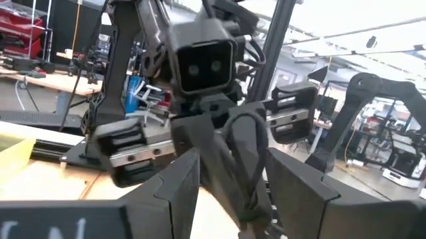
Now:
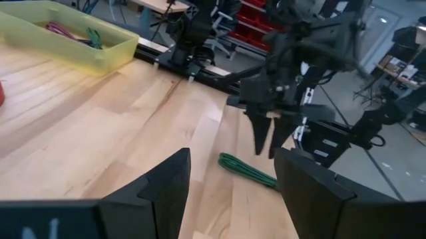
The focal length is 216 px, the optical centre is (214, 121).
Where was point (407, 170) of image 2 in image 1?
hidden
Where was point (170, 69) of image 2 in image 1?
[82, 166]
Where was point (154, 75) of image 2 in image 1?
[61, 177]
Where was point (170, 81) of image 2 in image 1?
[82, 182]
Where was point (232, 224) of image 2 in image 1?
out of view
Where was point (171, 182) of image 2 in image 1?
on the gripper
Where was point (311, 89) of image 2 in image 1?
hidden
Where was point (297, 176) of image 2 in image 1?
on the gripper
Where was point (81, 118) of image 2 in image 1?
out of view
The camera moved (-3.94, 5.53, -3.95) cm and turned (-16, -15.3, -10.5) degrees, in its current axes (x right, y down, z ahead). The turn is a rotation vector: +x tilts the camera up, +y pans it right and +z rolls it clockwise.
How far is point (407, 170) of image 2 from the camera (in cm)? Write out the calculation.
Match in image 1: hidden, so can't triangulate
Estimated depth ≈ 276.5 cm
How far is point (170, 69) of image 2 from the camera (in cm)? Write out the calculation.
Match in image 1: (82, 166)
Lens distortion: small
Corrected for the turn = (82, 166) rotated by (16, 15.3, 10.5) degrees = (152, 86)
Disparity in x = 152 - 170 = -18 px
Pixels from centre = 152 - 214 = -62 px
Depth = (focal length * move right - pixels from centre * move ahead) / disparity = (216 * (-3.94) - (-62) * (-3.95)) / (-18) = (-851.04 - 244.9) / (-18) = -1095.94 / (-18) = 60.9 cm
